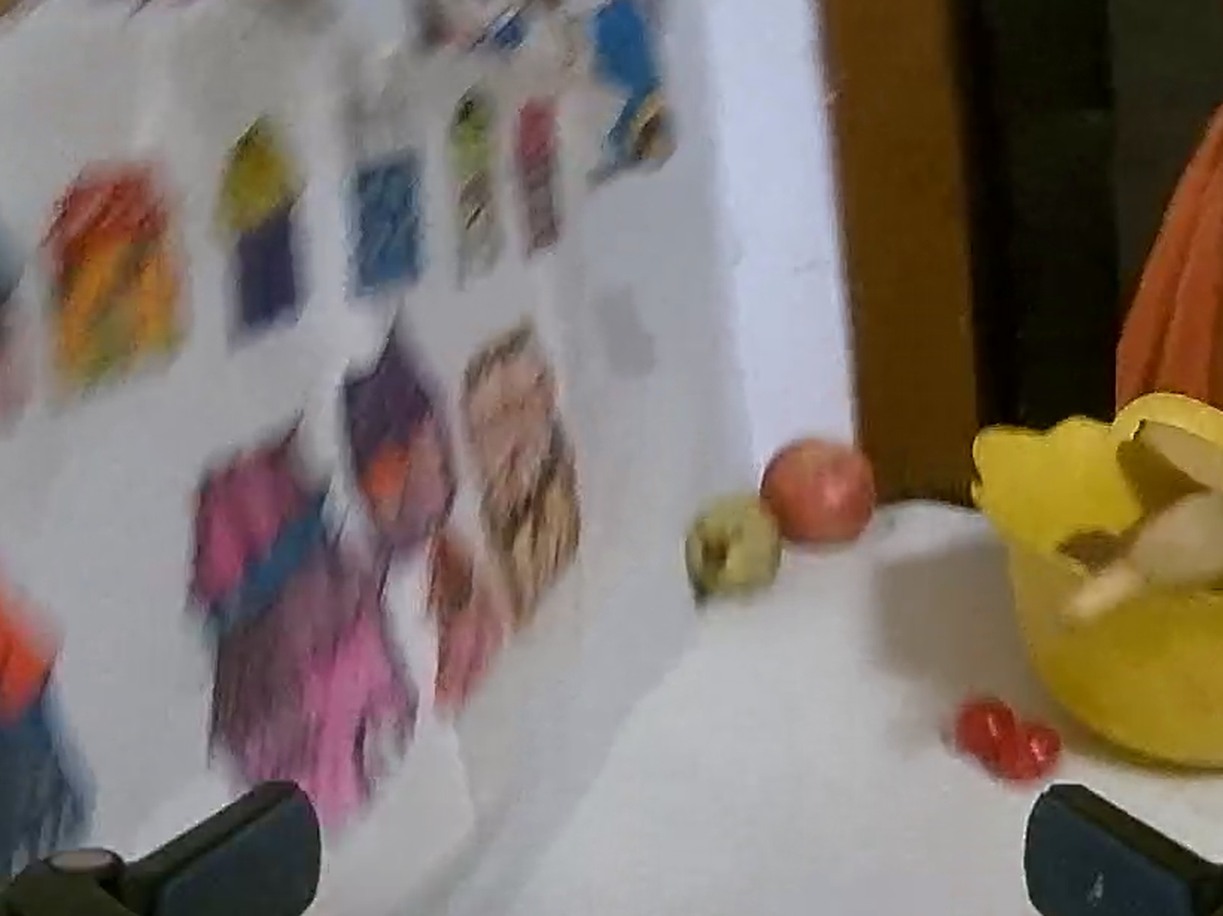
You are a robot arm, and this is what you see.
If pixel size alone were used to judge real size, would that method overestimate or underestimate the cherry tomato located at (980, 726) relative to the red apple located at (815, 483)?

overestimate

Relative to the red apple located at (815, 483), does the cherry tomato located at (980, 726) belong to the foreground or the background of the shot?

the foreground

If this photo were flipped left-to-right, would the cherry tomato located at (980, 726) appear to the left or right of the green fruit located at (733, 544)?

left

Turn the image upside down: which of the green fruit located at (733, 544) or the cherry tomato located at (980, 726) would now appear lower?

the green fruit

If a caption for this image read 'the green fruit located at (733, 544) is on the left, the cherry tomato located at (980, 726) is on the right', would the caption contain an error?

no

